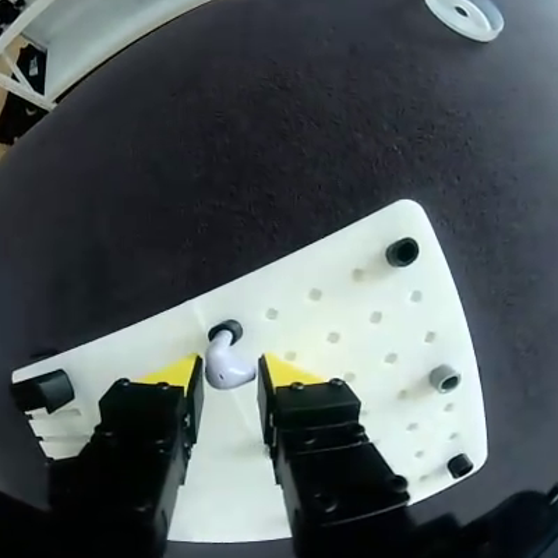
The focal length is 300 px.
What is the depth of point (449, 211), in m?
0.11
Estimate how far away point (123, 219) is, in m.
0.16
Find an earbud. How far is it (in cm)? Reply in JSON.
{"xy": [226, 357], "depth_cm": 10.2}
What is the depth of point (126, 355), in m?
0.14
